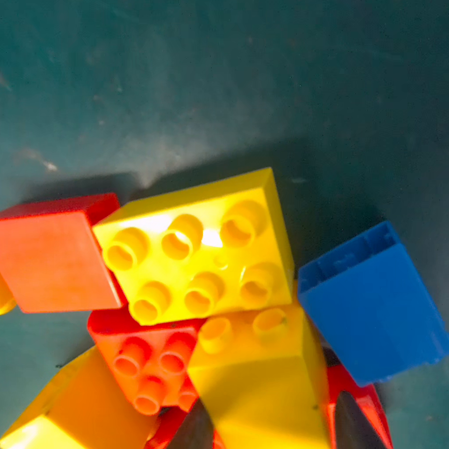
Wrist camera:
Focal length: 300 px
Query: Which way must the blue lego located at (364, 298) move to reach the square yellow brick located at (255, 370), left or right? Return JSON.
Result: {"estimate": "left"}
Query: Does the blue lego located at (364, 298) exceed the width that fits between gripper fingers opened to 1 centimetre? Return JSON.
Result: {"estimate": true}
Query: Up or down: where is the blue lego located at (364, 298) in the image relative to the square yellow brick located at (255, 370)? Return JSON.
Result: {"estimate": "up"}
